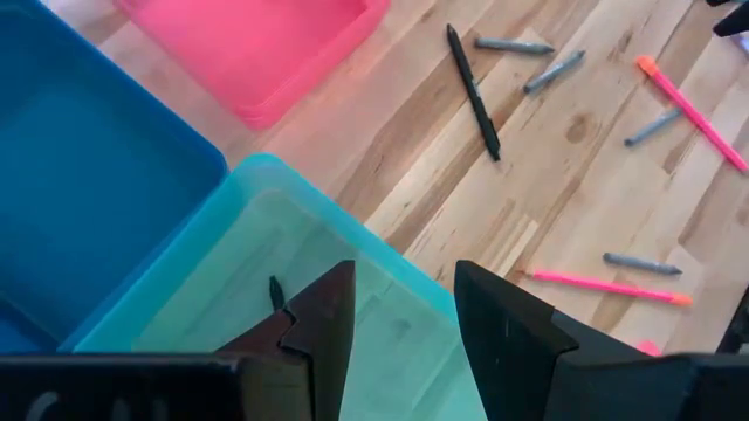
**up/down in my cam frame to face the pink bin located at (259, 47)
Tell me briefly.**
It has to go up to point at the pink bin located at (259, 47).

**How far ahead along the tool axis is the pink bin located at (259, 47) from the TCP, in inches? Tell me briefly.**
The pink bin located at (259, 47) is 10.8 inches ahead.

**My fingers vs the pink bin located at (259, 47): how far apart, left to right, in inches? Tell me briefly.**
Estimate: 4.6 inches left.

